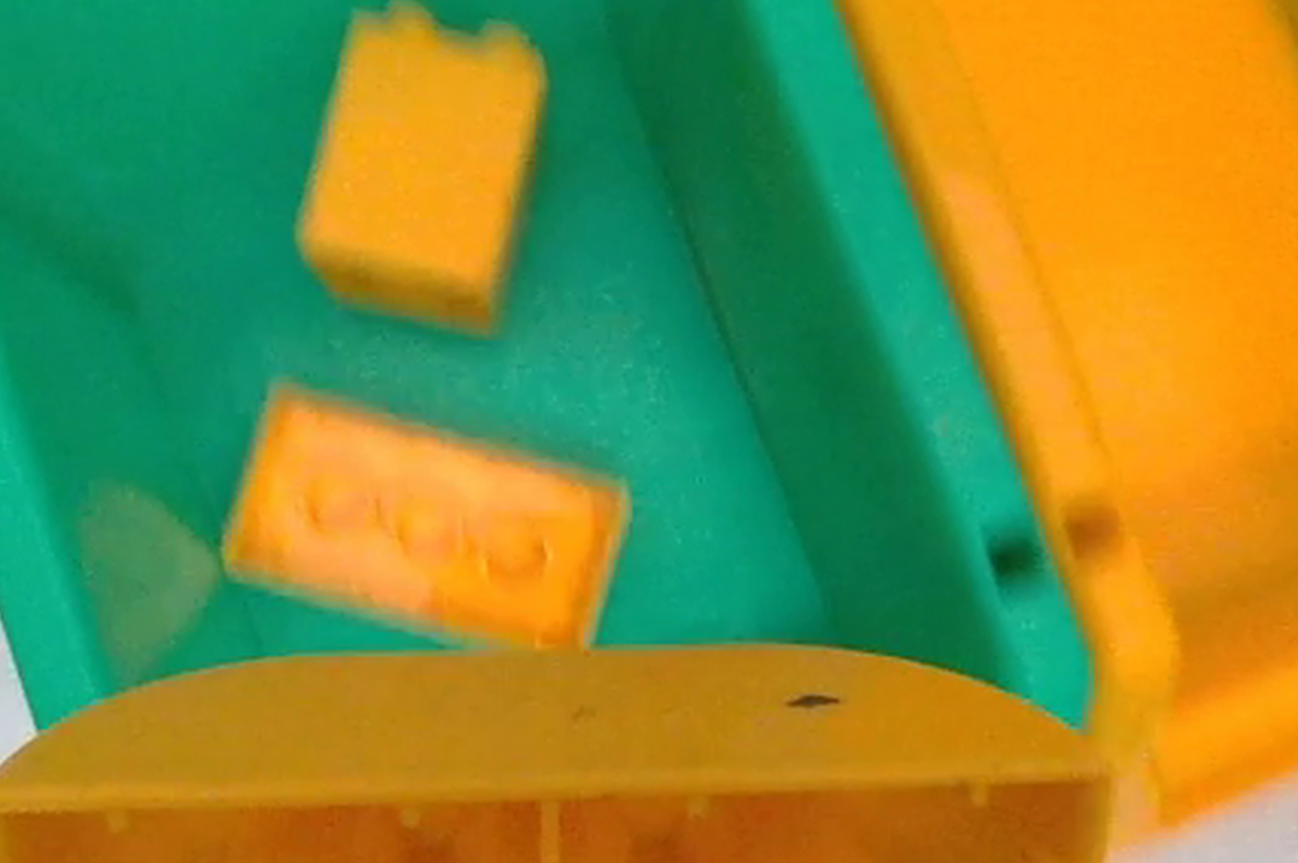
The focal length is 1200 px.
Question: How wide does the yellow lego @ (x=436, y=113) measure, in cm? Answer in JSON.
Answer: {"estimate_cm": 3.3}

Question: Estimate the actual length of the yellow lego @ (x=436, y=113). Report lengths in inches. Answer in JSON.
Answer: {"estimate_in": 1.8}

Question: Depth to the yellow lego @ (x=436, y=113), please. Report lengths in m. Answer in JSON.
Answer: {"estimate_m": 0.188}

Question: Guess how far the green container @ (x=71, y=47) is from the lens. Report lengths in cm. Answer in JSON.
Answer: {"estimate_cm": 17.1}

